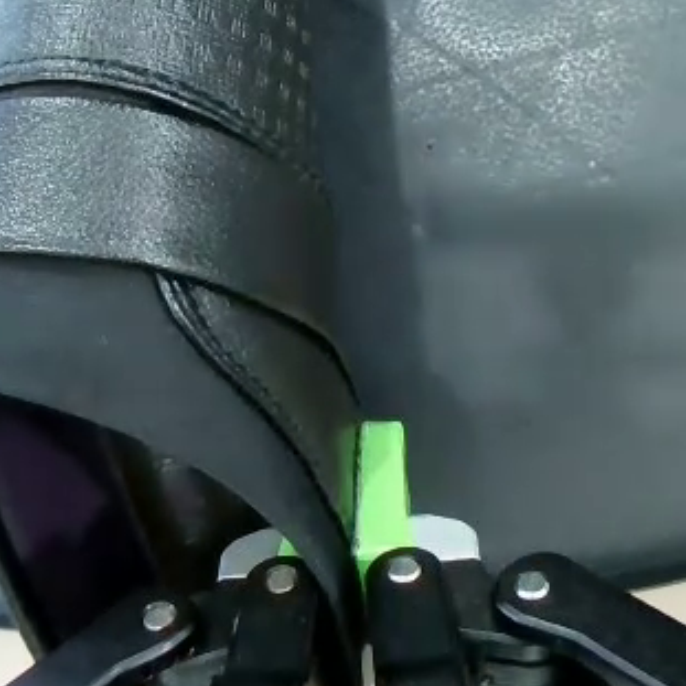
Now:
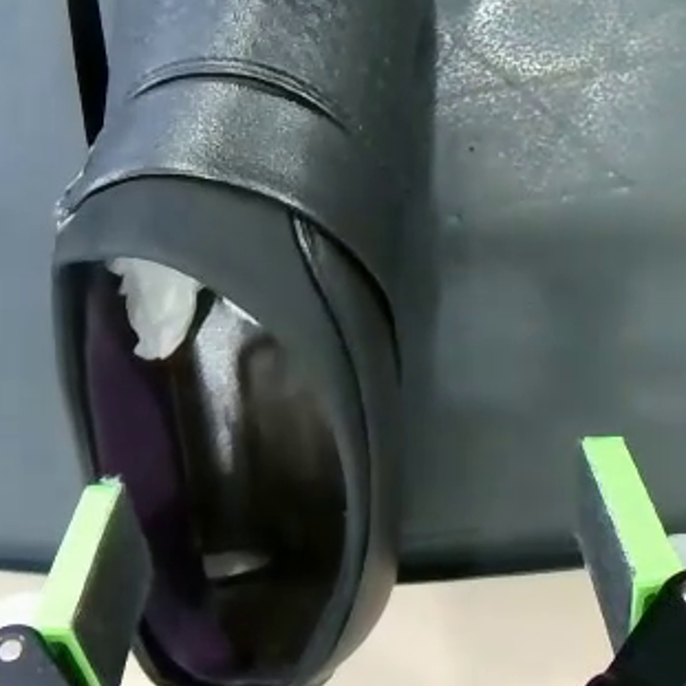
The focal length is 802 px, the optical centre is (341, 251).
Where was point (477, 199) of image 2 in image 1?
[441, 202]
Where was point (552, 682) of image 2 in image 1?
out of view
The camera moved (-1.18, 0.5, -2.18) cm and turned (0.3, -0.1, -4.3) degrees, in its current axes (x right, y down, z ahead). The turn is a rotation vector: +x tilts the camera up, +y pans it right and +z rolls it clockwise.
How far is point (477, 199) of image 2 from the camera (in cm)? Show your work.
Same point in image 1: (441, 202)
Lens distortion: small
With the camera's turn undone = (441, 202) rotated by (-0.3, 0.1, 4.3) degrees = (446, 214)
Shift in x = 446 - 477 = -31 px
Pixels from centre = 446 - 341 = 105 px
Depth = (focal length * move right - pixels from centre * move ahead) / shift = (802 * (-1.18) - 105 * (-2.18)) / (-31) = (-946.36 - (-228.9)) / (-31) = -717.46 / (-31) = 23.1 cm
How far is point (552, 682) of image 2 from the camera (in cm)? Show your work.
Same point in image 1: out of view, so can't triangulate
Depth by eye: about 27.4 cm
